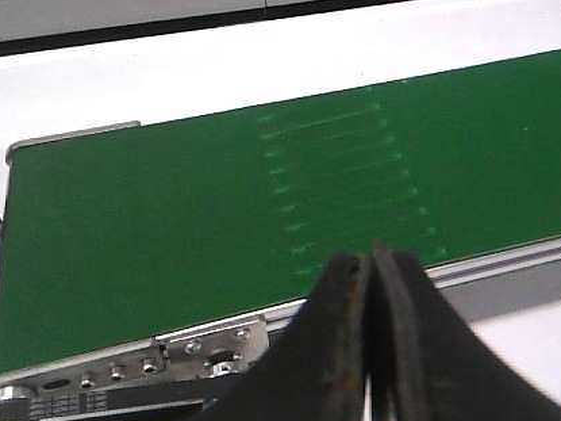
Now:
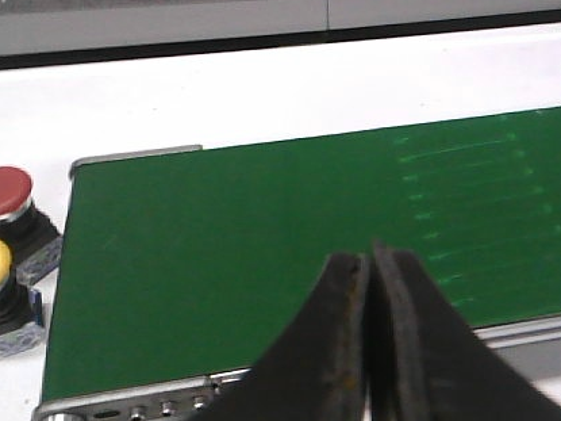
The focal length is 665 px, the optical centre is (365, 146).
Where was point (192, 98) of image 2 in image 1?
[132, 80]
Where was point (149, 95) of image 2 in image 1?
[88, 79]
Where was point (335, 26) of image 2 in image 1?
[273, 2]
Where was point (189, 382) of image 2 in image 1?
[136, 345]
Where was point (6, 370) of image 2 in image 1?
out of view
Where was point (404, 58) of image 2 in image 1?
[344, 30]
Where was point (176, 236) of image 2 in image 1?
[118, 210]
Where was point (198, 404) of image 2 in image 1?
[147, 365]
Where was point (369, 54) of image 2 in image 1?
[309, 28]
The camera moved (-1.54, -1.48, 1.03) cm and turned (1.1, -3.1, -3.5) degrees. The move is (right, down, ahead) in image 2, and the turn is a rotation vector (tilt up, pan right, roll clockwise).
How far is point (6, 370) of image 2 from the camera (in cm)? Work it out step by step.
Match in image 1: out of view, so can't triangulate
Depth by eye ≈ 38.9 cm
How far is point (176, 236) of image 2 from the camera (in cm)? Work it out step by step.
Match in image 1: (118, 210)
Lens distortion: small
With the camera's turn undone = (118, 210) rotated by (-1.1, 3.1, 3.5) degrees = (154, 208)
Disparity in y = 208 - 236 = -28 px
Pixels from centre = 208 - 146 = 62 px
Depth = (focal length * move down - pixels from centre * move ahead) / disparity = (665 * (-1.48) - 62 * 1.03) / (-28) = (-984.2 - 63.86) / (-28) = -1048.06 / (-28) = 37.4 cm
